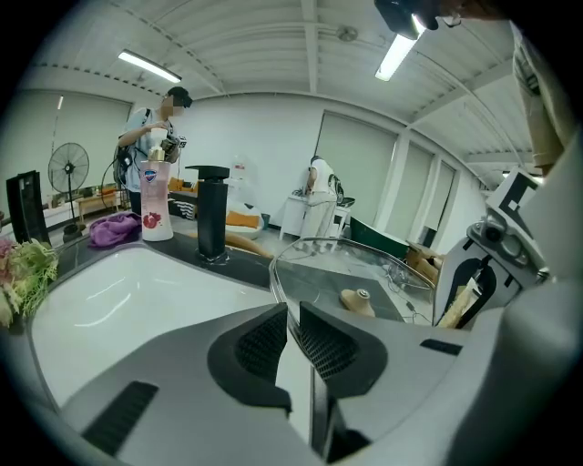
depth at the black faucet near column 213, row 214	0.22 meters
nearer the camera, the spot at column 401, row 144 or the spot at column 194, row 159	the spot at column 401, row 144
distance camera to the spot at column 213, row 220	0.23 meters
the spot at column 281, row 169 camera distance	2.57 meters
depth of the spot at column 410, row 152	2.14 meters
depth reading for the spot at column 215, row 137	2.48 meters
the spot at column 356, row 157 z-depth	2.42 meters
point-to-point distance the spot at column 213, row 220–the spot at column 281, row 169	2.66 meters
